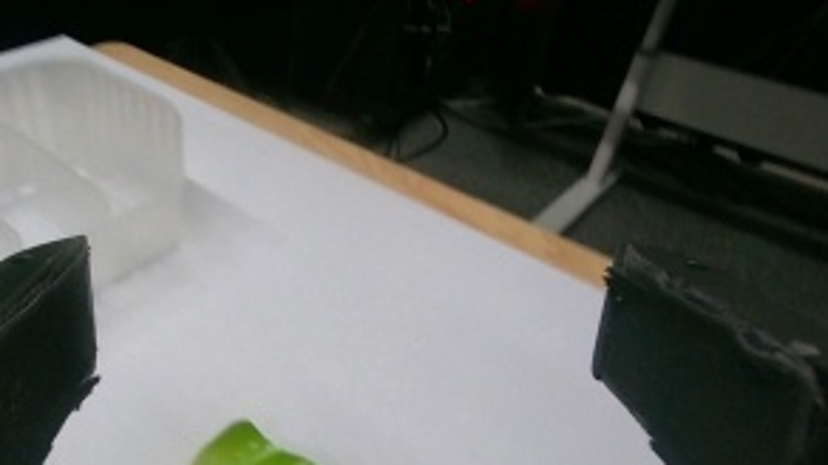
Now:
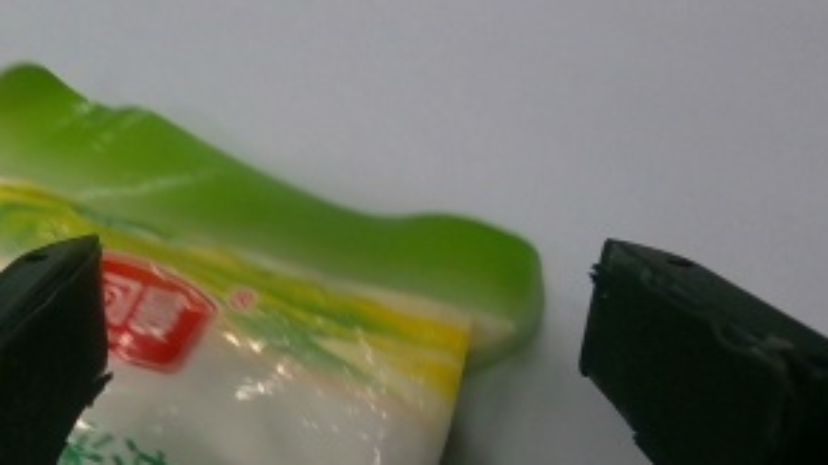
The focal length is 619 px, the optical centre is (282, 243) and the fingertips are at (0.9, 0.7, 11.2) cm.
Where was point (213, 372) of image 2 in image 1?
out of view
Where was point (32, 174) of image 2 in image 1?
out of view
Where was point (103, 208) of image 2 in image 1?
out of view
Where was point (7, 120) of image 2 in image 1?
[225, 453]
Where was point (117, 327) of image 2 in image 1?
out of view
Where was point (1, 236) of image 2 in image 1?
out of view
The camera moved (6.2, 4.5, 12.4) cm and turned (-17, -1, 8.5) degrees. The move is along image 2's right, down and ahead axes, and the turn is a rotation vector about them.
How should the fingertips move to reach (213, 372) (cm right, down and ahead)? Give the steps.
Same point in image 1: out of view, so can't triangulate
Depth by eye ~ 11.3 cm
Right of the camera = (x - centre x) * depth / focal length = (213 - 282) * 11.3 / 619 = -1.3 cm
Down from the camera = (y - centre y) * depth / focal length = (372 - 243) * 11.3 / 619 = 2.4 cm
Offset = (right, down, depth) - fingertips = (-1.3, 2.4, 11.3) - (0.9, 0.7, 11.2) = (-2.2, 1.7, 0.1) cm
Between the fingers? maybe
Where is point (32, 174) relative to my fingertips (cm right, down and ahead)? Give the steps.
Same point in image 1: out of view, so can't triangulate
Depth by eye ~ 15.2 cm
Right of the camera = (x - centre x) * depth / focal length = (32 - 282) * 15.2 / 619 = -6.1 cm
Down from the camera = (y - centre y) * depth / focal length = (174 - 243) * 15.2 / 619 = -1.7 cm
Offset = (right, down, depth) - fingertips = (-6.1, -1.7, 15.2) - (0.9, 0.7, 11.2) = (-7.0, -2.4, 4.0) cm
Between the fingers? no
